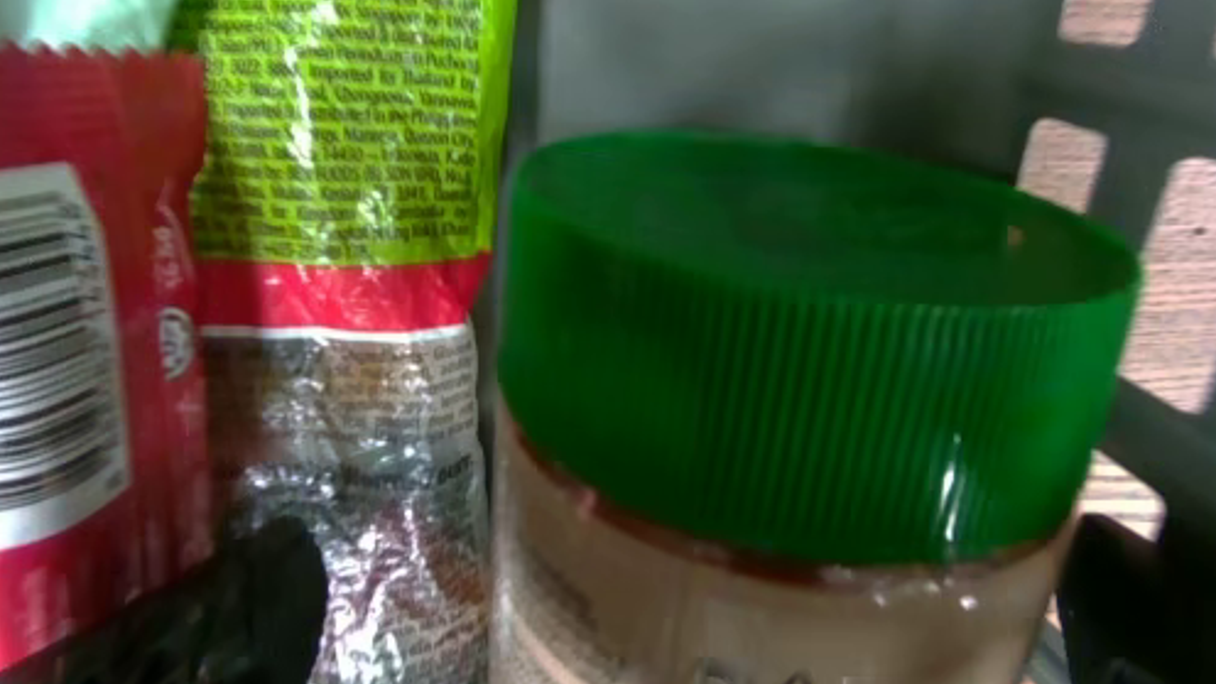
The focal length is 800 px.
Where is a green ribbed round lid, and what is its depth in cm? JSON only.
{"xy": [817, 322], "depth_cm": 5.9}
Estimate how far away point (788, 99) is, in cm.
11.5
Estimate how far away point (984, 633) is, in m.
0.071
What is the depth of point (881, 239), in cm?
7.6
